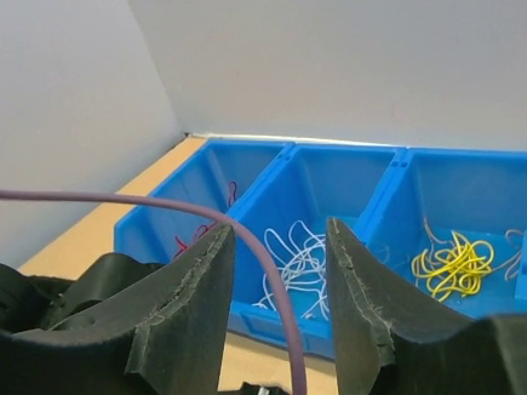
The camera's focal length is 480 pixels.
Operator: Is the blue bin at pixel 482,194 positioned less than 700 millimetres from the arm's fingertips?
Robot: yes
